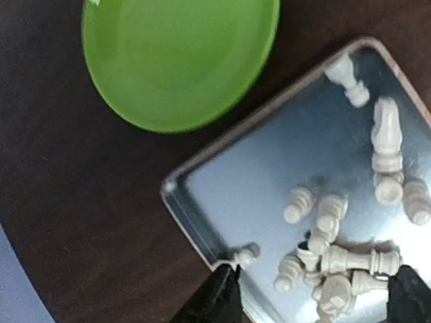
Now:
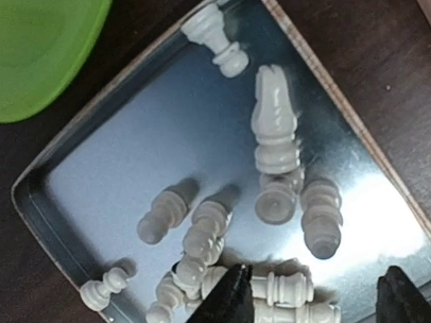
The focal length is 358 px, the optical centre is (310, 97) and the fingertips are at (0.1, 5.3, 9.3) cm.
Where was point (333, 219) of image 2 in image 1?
[426, 201]
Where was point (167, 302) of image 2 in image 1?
[289, 273]
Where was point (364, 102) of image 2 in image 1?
out of view
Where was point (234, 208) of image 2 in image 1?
[350, 199]
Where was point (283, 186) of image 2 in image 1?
[392, 181]
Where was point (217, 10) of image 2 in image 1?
[349, 58]
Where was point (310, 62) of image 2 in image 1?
[413, 97]
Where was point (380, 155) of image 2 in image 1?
out of view
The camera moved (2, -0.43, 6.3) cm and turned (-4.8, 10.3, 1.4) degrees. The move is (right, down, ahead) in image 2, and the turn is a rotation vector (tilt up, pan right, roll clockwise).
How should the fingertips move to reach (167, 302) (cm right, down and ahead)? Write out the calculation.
Same point in image 1: (289, 273)
Lens distortion: too large to triangulate
Depth ≈ 14.0 cm
Right of the camera ≈ -6.7 cm
Down from the camera ≈ 9.6 cm
Offset = (right, down, depth) − fingertips = (-6.7, 9.6, 14.0) − (0.1, 5.3, 9.3) = (-6.8, 4.3, 4.7) cm
Is that point where the fingertips would close? no
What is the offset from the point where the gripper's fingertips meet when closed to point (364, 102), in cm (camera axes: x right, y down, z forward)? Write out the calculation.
Same point in image 1: out of view, so can't triangulate
Depth ≈ 14.1 cm
Right of the camera = (x − centre x) × depth ÷ focal length = (364 − 310) × 14.1 ÷ 358 = 2.1 cm
Down from the camera = (y − centre y) × depth ÷ focal length = (102 − 97) × 14.1 ÷ 358 = 0.2 cm
Offset = (right, down, depth) − fingertips = (2.1, 0.2, 14.1) − (0.1, 5.3, 9.3) = (2.0, -5.1, 4.8) cm
Is that point where the fingertips would close? no
